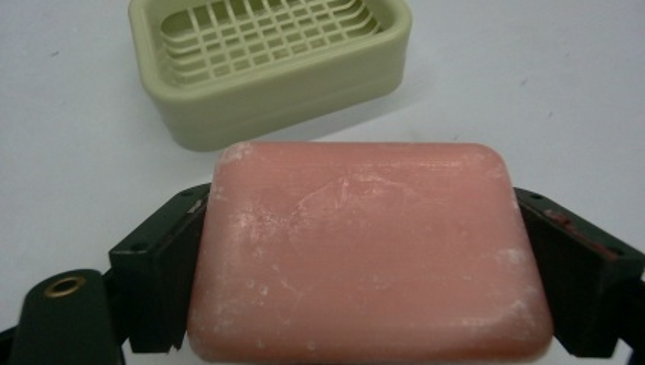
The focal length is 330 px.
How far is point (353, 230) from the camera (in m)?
0.07
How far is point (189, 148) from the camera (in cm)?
15.3
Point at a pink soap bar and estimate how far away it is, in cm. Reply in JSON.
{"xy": [365, 262], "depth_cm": 6.8}
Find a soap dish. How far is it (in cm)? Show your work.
Position in the image: (294, 78)
Endpoints: (140, 75), (400, 75)
Apparent size = 400 − 140 = 260 px
Physical size ≈ 11.6 cm
Distance = focal length × physical size / apparent size = 330 × 11.6 / 260 = 14.7 cm
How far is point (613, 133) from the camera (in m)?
0.16
